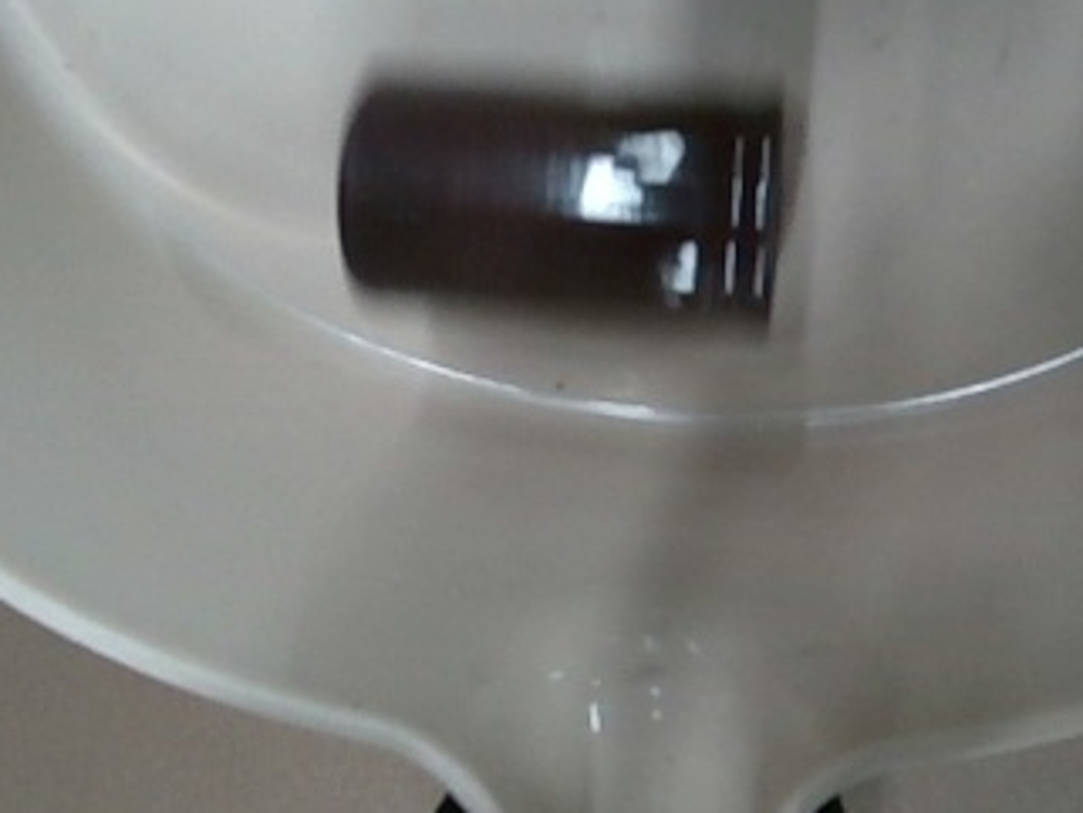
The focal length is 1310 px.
The small dark block: how long? Use a full sentence.
Answer: In real life, the small dark block is about 61 millimetres long.
How broad is the small dark block? Use a full sentence.
Answer: The width of the small dark block is 31 millimetres.
